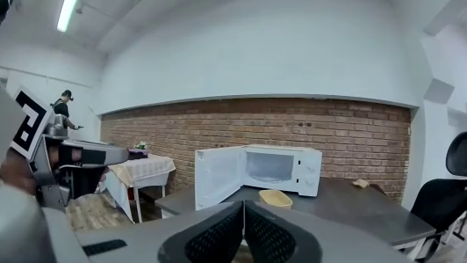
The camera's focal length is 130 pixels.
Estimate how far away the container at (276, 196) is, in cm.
58.1
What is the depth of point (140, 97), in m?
1.528
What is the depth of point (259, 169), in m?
0.820
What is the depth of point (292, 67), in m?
0.961
